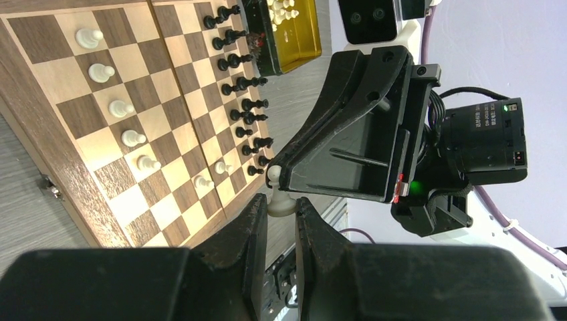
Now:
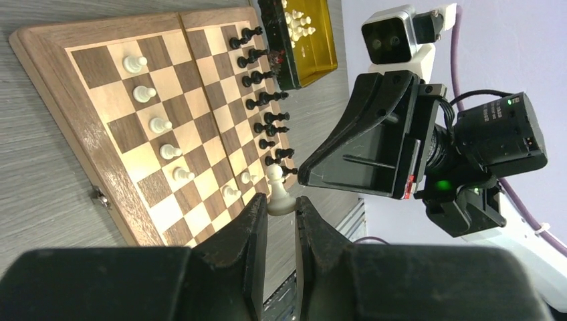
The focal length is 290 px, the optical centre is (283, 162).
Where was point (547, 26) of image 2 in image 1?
[532, 19]
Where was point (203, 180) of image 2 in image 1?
[172, 169]
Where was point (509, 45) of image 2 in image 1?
[494, 38]
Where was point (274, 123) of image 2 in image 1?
[252, 110]
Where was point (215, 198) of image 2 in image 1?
[186, 189]
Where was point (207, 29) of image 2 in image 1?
[178, 4]
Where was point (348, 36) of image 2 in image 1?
[334, 23]
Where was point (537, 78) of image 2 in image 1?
[520, 72]
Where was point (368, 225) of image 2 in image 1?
[349, 217]
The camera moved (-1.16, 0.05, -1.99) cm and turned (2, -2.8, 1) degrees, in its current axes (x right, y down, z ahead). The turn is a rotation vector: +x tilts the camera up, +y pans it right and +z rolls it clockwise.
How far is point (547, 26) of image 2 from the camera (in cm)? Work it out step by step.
In image 1: (532, 19)
Lens distortion: small
With the camera's turn undone = (532, 19) rotated by (-2, 2.8, -1) degrees = (551, 21)
Disparity in y = 21 − 26 = -5 px, too small to triangulate
Depth by eye ≈ 56.4 cm
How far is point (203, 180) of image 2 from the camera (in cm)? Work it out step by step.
In image 1: (172, 169)
Lens distortion: small
With the camera's turn undone = (172, 169) rotated by (-2, 2.8, -1) degrees = (188, 181)
Disparity in x = 188 − 203 = -15 px
Pixels from centre = 188 − 283 = -95 px
Depth = (focal length × move right − pixels from centre × move ahead) ÷ disparity = (290 × (-1.16) − (-95) × (-1.99)) ÷ (-15) = (-336.4 − 189.05) ÷ (-15) = -525.45 ÷ (-15) = 35.0 cm
